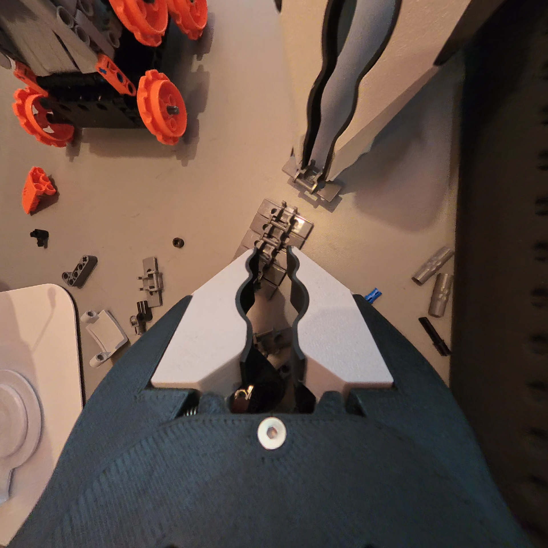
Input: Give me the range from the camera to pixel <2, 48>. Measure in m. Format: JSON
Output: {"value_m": 0.140}
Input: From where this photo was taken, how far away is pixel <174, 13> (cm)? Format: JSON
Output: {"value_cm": 15.1}
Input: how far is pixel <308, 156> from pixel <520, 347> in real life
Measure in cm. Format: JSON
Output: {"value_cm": 14.3}
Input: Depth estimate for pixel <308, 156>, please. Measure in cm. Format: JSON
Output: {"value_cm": 13.2}
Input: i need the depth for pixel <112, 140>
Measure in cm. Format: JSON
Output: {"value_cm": 19.5}
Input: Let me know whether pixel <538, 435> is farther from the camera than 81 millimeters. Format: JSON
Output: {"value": true}
